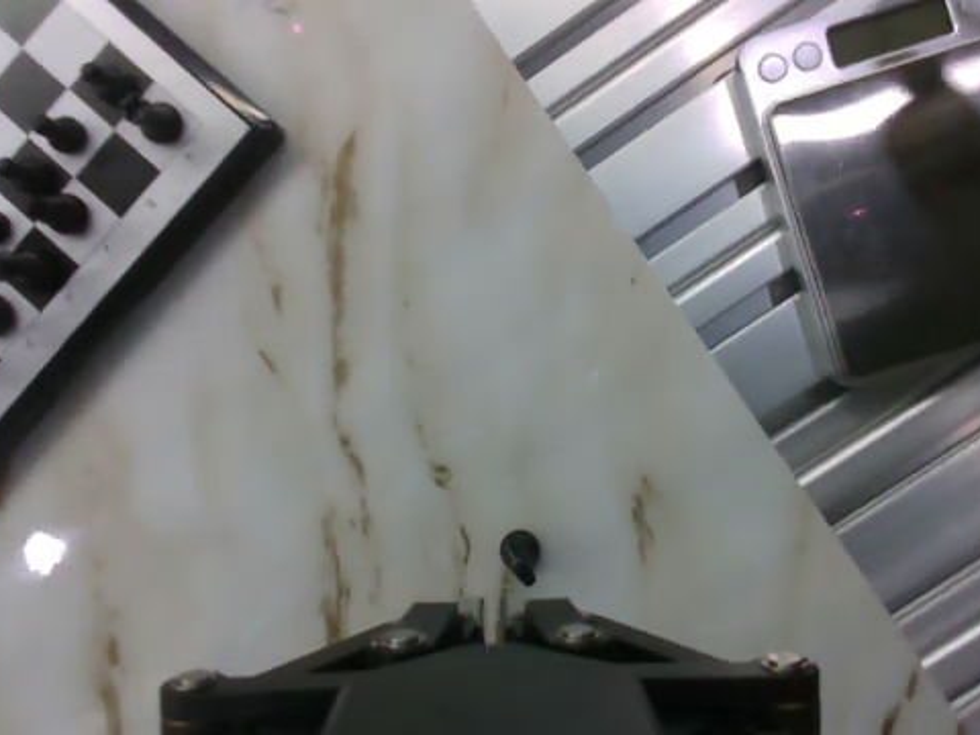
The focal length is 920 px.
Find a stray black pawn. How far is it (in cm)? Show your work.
Position in the image: (517, 552)
Edge pixels: (520, 529), (520, 582)
Span in pixels = 582 − 529 = 53 px
True span ≈ 1.9 cm
Distance = focal length × true span ÷ span in pixels = 920 × 1.9 ÷ 53 = 33.0 cm
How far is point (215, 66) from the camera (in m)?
0.341
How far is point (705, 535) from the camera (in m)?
0.337
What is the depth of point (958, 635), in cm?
33.6
